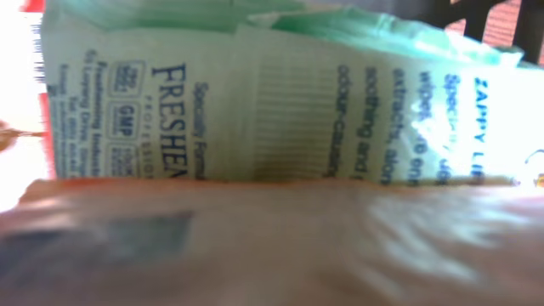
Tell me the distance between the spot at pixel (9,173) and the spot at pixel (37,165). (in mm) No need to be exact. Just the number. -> 16
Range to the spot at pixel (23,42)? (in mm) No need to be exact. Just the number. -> 115
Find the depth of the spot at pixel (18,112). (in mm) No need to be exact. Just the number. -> 121
